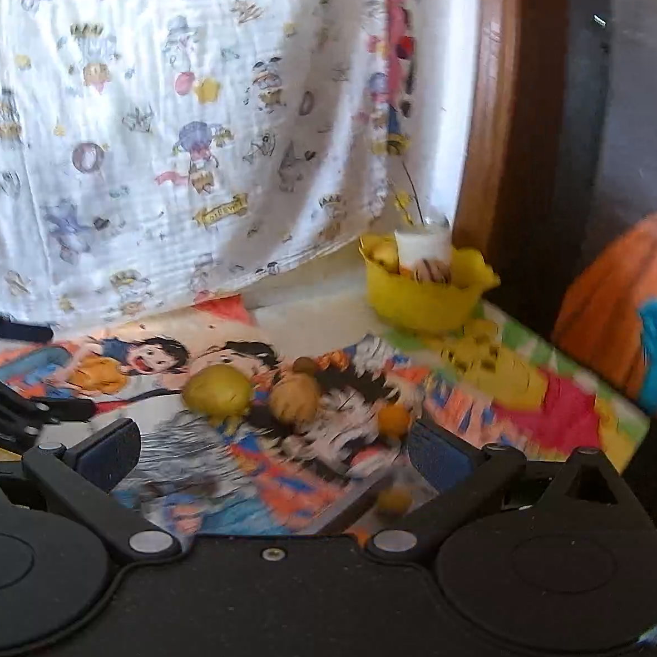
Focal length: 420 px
To start with the leftmost of the two items in the image, which should the arm pick up, the yellow-green fruit near (x=218, y=389) or the small round fruit near (x=392, y=500)?
A) the small round fruit B) the yellow-green fruit
Answer: B)
Viewed upside down, would the striped tan fruit near (x=295, y=399) look lower in the photo than the small round fruit near (x=392, y=500)?
A) yes B) no
Answer: A)
Which side edge of the image is the yellow-green fruit near (x=218, y=389) not nearer to than the small round fruit near (x=392, y=500), right or left?
A) right B) left
Answer: A)
